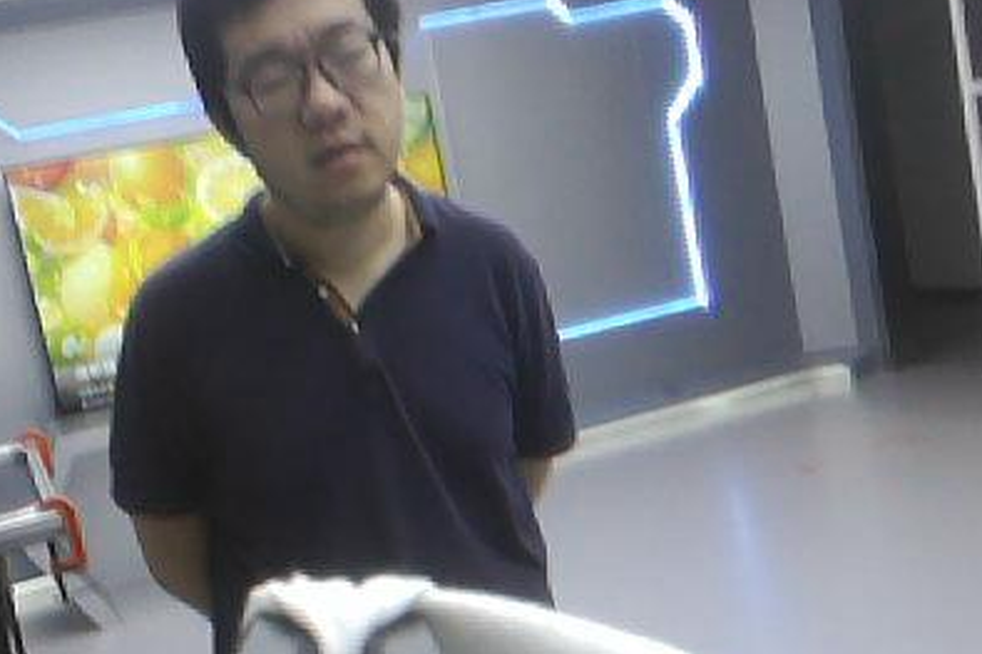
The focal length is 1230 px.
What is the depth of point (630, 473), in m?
5.389
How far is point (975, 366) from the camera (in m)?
6.007
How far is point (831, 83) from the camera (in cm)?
595.7
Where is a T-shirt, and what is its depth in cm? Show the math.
Location: (336, 448)
Endpoints: (111, 462), (561, 364)
Apparent span = sqrt((561 - 111)^2 + (462 - 364)^2) = 461 px
Real span: about 44.2 cm
Distance = focal length * real span / apparent span = 1230 * 44.2 / 461 = 117.9 cm
